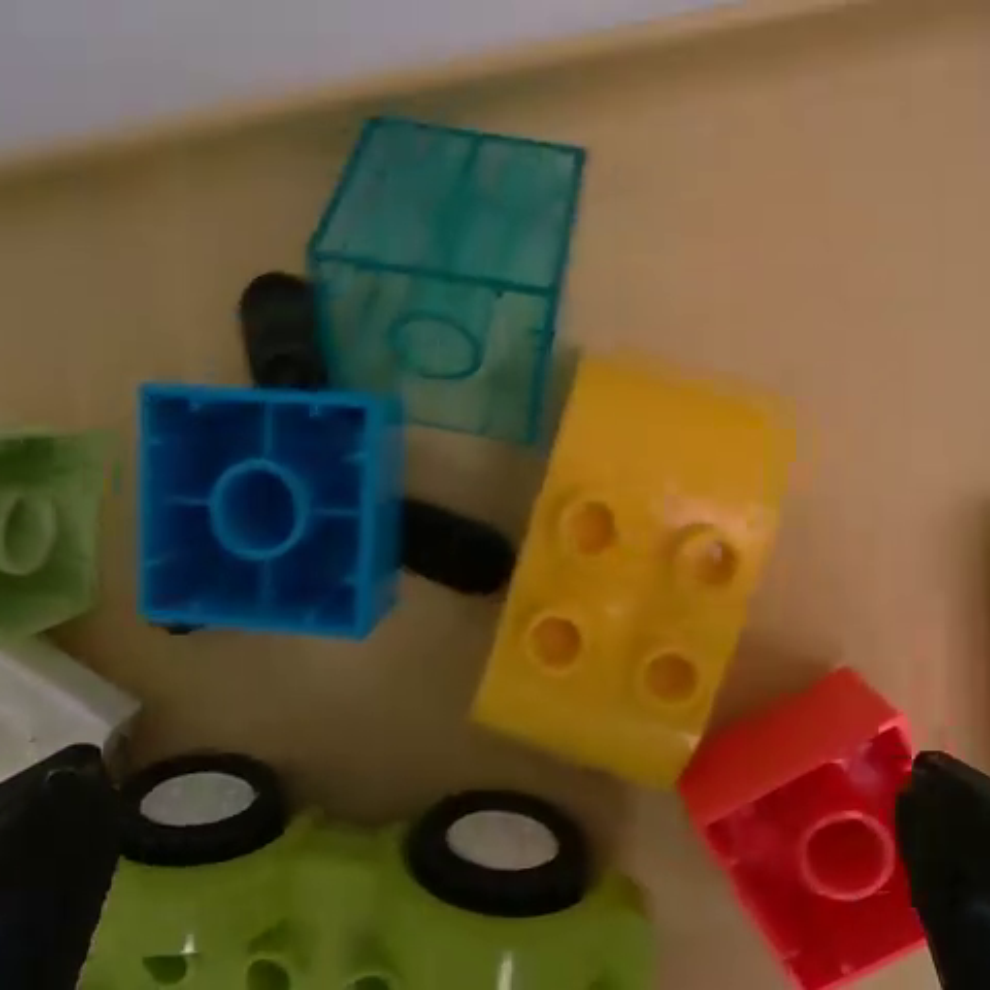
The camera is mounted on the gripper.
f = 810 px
**Question:** tell me up or down in the wrist image to point at the blue block @ 271,510
**Answer:** Up

**Question:** Would you need to slide right to line up with the red block @ 811,828?
**Answer:** Yes

**Question:** What's the left-right and up-down distance between where the gripper is pointing and the yellow block @ 642,568? Measure in inches.
**Answer:** 0.7 inches right, 0.6 inches up

**Question:** How far is the red block @ 811,828 in front of your fingers, counting only the gripper's forward direction? Measure in inches.
**Answer:** Approx. 0.4 inches

**Question:** What is the lateral distance, with direction, from the gripper tips to the blue block @ 271,510? Measure in inches.
**Answer:** 1.3 inches left

**Question:** Robot self-check: advance 2.4 inches in gripper direction; still short of the yellow block @ 642,568?
**Answer:** No

